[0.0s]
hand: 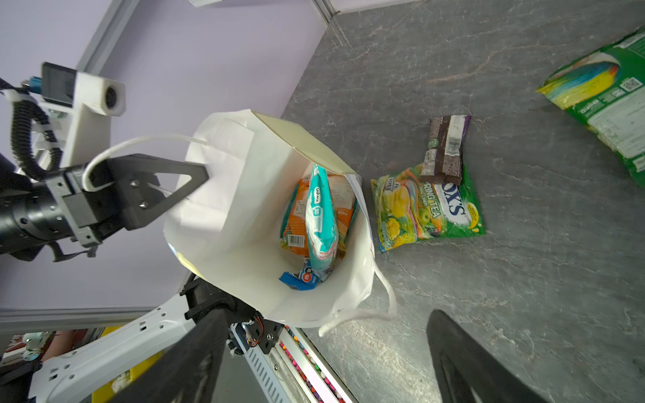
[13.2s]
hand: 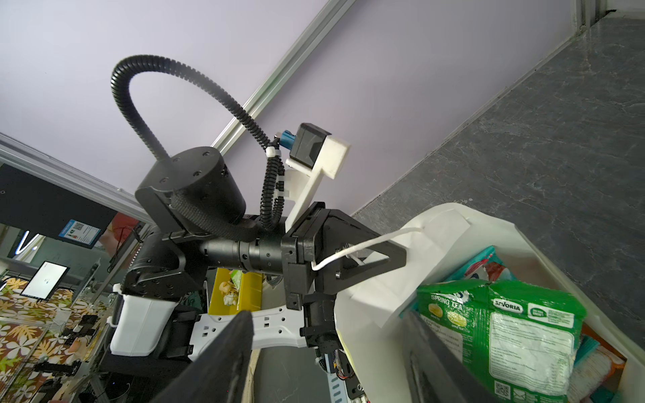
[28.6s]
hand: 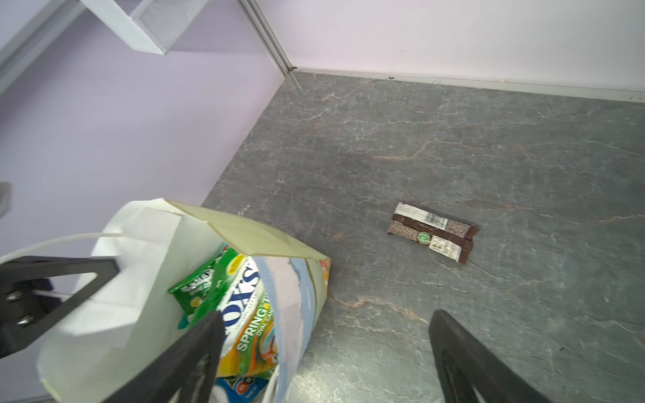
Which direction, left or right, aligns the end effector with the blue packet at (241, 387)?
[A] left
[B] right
A

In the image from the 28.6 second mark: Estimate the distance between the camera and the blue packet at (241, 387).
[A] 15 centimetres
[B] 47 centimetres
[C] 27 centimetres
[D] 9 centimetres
C

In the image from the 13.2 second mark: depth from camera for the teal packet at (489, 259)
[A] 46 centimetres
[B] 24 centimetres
B

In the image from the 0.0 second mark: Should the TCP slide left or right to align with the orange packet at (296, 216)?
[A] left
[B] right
A

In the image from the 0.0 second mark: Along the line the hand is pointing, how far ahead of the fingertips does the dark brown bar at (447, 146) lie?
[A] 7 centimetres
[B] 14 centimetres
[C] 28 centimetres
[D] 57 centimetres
C

